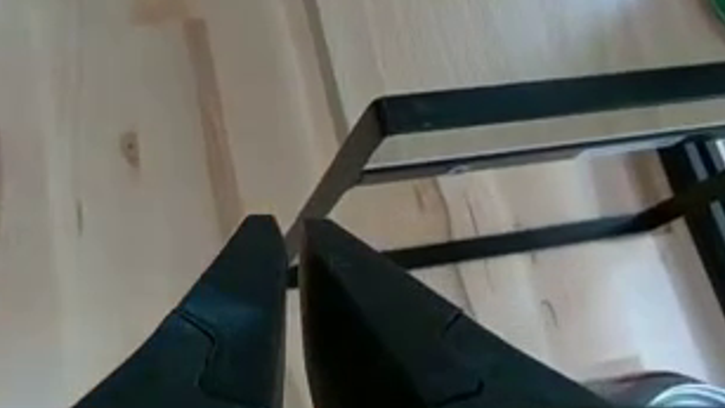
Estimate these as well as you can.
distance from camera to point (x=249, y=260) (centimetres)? Approx. 8.9 centimetres.
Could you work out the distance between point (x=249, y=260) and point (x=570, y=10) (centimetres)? Approx. 20.7 centimetres.
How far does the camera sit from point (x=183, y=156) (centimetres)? Approx. 36.3 centimetres.
